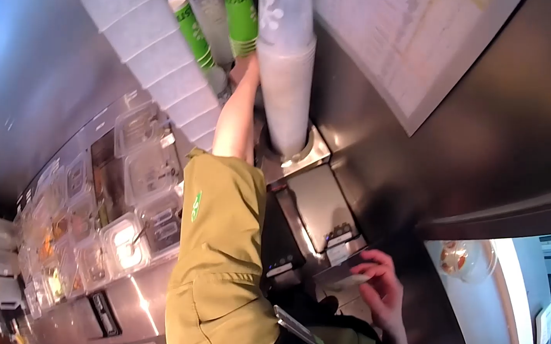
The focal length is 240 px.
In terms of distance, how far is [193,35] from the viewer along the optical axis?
1.475 ft

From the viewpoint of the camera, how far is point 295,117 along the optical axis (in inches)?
19.52

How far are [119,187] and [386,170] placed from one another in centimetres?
94.4

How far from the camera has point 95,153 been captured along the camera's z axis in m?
0.85

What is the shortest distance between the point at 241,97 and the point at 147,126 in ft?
1.46

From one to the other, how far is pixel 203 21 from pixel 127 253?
673 mm

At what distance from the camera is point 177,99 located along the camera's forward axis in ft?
0.98

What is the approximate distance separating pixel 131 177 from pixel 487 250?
833mm

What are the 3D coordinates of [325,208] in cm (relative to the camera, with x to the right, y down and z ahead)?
(10.9, 8.2, 51.5)

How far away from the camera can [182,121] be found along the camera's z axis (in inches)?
13.73

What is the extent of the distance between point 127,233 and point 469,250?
76.3 centimetres

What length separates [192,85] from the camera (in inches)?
11.51

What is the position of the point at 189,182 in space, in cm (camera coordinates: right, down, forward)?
(-9.6, 1.2, 25.5)

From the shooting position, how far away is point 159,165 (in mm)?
626

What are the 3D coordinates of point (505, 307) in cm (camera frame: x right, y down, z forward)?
(36.5, 23.0, 20.2)

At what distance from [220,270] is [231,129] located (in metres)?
0.18

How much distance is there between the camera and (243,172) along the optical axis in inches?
9.81

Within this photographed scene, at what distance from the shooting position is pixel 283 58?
311 mm
